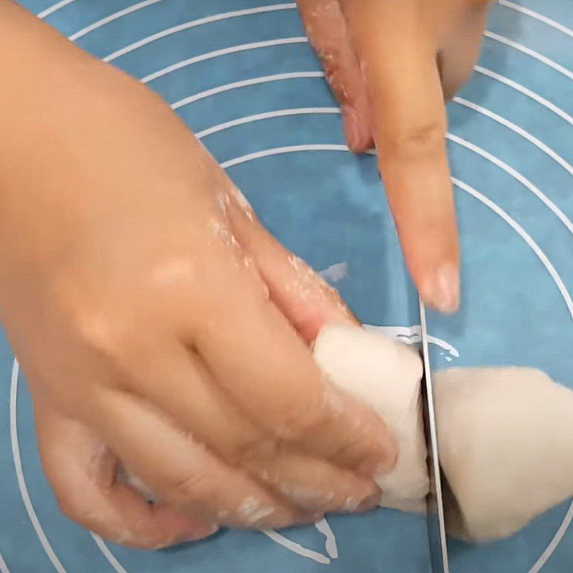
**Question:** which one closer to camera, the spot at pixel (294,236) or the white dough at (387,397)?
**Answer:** The white dough at (387,397)

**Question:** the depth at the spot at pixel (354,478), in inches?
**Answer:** 13.6 inches

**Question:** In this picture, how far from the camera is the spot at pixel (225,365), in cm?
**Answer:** 31.6 centimeters

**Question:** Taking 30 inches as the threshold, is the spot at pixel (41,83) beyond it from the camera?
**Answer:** No

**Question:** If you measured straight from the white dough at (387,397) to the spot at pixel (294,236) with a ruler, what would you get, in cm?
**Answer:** 7.9 centimeters

